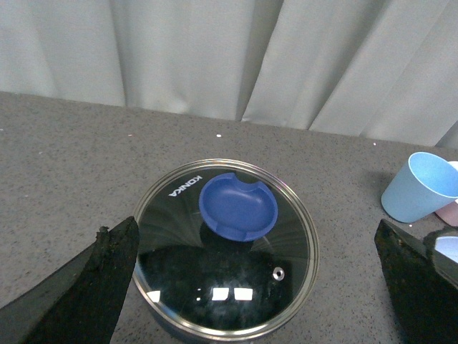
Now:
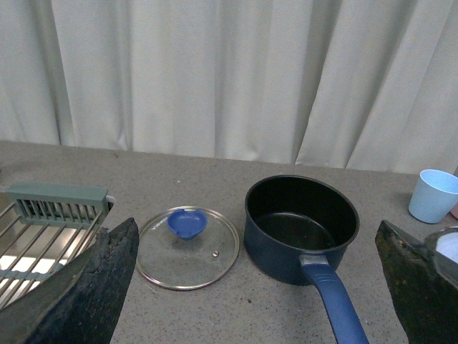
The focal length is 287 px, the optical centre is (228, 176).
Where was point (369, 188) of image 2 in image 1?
[335, 164]
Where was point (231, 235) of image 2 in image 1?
hidden
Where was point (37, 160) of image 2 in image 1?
out of view
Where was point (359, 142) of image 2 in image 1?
[332, 97]
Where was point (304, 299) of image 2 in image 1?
out of view
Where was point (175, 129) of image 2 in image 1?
[52, 60]
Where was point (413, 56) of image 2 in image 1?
out of view
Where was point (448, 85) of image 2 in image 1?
out of view
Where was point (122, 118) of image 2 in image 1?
out of view
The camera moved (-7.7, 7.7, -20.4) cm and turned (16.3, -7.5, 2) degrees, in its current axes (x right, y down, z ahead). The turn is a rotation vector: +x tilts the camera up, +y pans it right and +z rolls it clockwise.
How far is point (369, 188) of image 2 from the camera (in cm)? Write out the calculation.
Match in image 1: (335, 164)
Lens distortion: small
Without the rotation = (335, 164) rotated by (-16.3, 7.5, -2) degrees = (385, 244)
Parallax in y = 244 - 188 = 56 px
Pixels from centre = 244 - 176 = 68 px
Depth = (focal length * move down - pixels from centre * move ahead) / parallax = (287 * 7.7 - 68 * (-20.4)) / 56 = (2209.9 - (-1387.2)) / 56 = 3597.1 / 56 = 64.2 cm
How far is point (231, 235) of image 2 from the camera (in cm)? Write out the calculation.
Match in image 1: hidden, so can't triangulate
Estimated depth: about 49.4 cm
